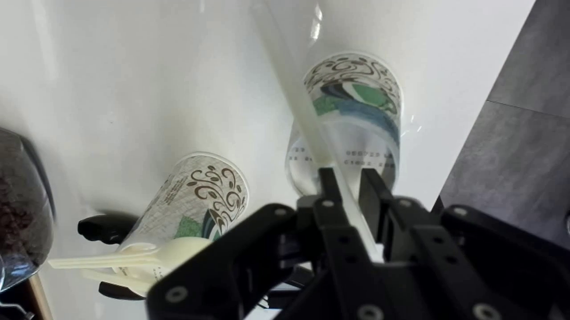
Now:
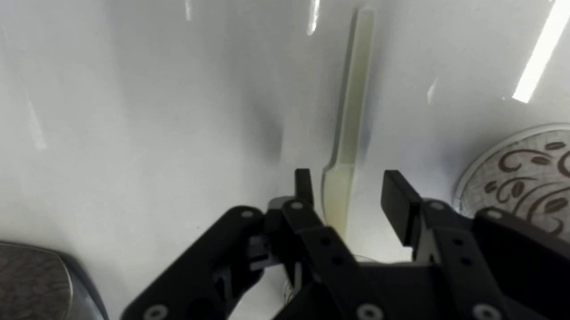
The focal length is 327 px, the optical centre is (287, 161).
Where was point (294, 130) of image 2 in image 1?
[166, 53]
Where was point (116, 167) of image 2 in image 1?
[58, 70]
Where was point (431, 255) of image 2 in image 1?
on the gripper
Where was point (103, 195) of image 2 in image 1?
[50, 92]
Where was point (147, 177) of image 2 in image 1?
[77, 80]
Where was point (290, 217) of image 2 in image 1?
on the gripper
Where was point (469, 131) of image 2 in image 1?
[271, 64]
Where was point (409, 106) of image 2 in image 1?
[232, 43]
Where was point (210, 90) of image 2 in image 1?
[114, 19]
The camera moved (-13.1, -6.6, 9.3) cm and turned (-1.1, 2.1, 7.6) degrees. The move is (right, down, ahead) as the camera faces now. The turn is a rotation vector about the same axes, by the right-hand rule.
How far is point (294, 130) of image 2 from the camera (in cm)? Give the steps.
Match in image 1: (166, 53)
Lens distortion: small
With the camera's turn undone = (166, 53) rotated by (1.1, -2.1, -7.6) degrees = (137, 62)
Disparity in x = 137 − 294 = -157 px
Pixels from centre = 137 − 287 = -150 px
Depth = (focal length × move right − pixels from centre × move ahead) ÷ disparity = (327 × (-13.1) − (-150) × 9.3) ÷ (-157) = (-4283.7 − (-1395)) ÷ (-157) = -2888.7 ÷ (-157) = 18.4 cm
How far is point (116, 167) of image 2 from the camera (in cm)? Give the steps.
Match in image 1: (58, 70)
Lens distortion: small
With the camera's turn undone = (58, 70) rotated by (1.1, -2.1, -7.6) degrees = (28, 94)
Disparity in x = 28 − 116 = -88 px
Pixels from centre = 28 − 287 = -259 px
Depth = (focal length × move right − pixels from centre × move ahead) ÷ disparity = (327 × (-13.1) − (-259) × 9.3) ÷ (-88) = (-4283.7 − (-2408.7)) ÷ (-88) = -1875 ÷ (-88) = 21.3 cm
